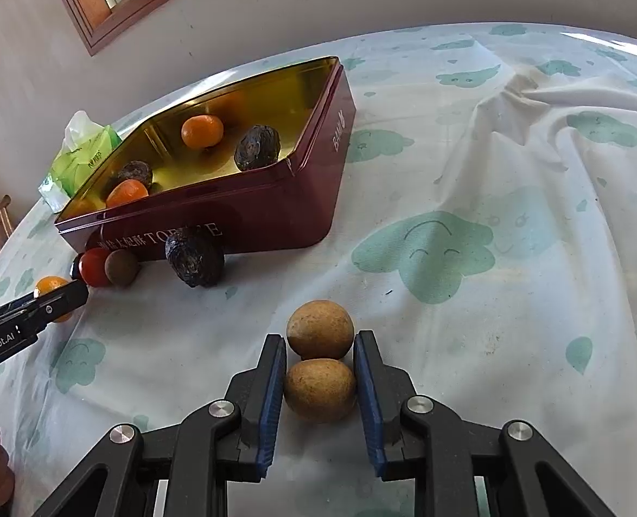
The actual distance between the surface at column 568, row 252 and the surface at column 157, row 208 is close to 21 centimeters.
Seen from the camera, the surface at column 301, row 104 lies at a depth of 29 centimeters.
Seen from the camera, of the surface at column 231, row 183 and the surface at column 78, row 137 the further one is the surface at column 78, row 137.
